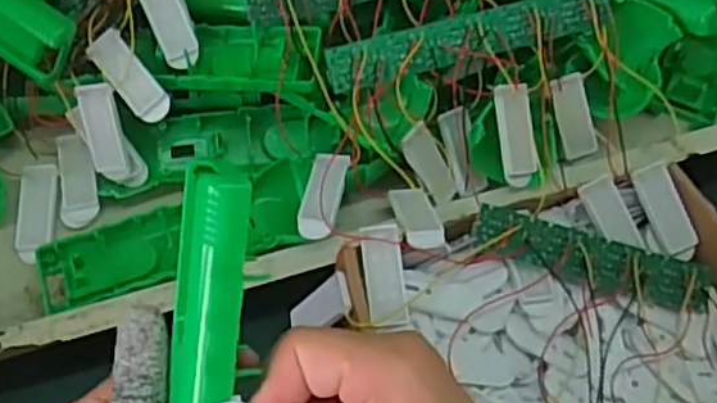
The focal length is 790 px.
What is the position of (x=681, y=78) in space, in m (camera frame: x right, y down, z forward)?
(0.198, -0.076, 0.505)

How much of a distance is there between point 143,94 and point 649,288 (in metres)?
0.288

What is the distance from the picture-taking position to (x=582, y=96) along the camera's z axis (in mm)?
464

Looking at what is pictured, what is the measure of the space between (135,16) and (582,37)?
25.1 cm

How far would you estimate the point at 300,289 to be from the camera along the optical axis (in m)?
0.436

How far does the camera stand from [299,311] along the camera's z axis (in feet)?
1.434

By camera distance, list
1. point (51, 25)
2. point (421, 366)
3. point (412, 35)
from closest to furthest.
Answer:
1. point (421, 366)
2. point (51, 25)
3. point (412, 35)

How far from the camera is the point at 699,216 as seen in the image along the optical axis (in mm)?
457

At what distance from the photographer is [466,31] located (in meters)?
0.440

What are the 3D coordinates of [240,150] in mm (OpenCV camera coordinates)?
(-70, -30, 459)

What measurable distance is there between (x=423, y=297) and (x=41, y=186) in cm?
22.1

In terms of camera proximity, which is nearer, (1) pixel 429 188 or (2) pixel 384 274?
(2) pixel 384 274

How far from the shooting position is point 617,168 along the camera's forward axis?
45.8 centimetres

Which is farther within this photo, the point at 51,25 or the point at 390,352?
the point at 51,25

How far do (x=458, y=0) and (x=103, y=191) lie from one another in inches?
9.04

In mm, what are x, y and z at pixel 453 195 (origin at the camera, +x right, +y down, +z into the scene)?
(54, -4, 466)

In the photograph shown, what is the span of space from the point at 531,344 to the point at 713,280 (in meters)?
0.116

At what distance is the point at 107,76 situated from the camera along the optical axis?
41.2 cm

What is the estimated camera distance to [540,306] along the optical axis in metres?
0.430

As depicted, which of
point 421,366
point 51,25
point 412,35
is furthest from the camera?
point 412,35

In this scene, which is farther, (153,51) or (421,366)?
(153,51)

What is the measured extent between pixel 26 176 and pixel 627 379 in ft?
1.119

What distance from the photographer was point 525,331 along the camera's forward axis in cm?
42.3
